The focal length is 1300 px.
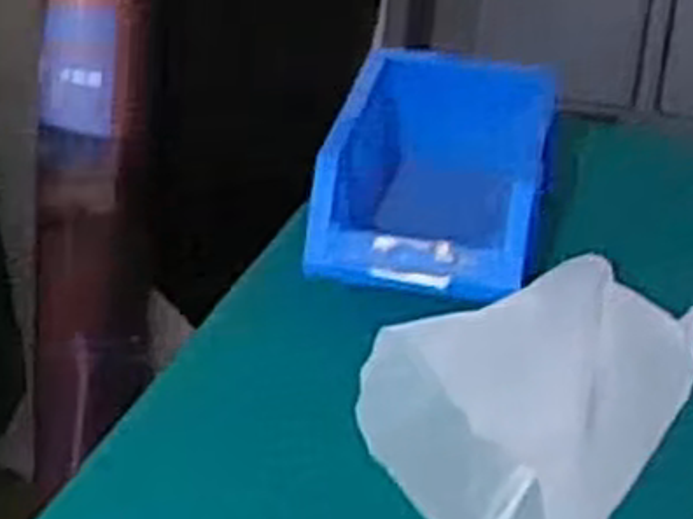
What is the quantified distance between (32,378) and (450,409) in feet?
2.941

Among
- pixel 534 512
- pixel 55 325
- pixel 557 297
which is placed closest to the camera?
pixel 534 512

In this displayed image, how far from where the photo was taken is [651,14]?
1.040 m

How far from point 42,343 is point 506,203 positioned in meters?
0.824

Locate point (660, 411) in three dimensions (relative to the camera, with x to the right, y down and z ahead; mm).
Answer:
(154, 75, 629)

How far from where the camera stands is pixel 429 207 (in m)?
0.729

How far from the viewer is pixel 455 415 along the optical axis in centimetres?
60.1

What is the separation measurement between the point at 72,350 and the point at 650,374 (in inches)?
34.50

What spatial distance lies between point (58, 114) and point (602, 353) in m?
0.854

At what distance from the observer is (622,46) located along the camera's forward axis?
1.064 meters

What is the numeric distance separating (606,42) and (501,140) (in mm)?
395

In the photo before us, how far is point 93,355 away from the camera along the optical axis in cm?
141.4

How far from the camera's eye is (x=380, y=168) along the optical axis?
2.529 ft

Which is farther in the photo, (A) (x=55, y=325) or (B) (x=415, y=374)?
(A) (x=55, y=325)

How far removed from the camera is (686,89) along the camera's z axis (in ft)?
3.315

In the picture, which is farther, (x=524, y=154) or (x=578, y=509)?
(x=524, y=154)

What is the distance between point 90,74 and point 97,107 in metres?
0.034

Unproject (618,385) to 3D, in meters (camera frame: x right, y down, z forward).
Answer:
(0.134, 0.062, 0.633)

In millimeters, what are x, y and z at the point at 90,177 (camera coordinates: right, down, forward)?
(-269, -86, 1385)

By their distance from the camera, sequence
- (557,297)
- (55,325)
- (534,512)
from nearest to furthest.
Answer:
(534,512), (557,297), (55,325)

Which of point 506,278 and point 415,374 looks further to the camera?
point 506,278

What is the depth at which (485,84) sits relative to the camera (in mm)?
759

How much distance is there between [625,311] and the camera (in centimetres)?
66.2
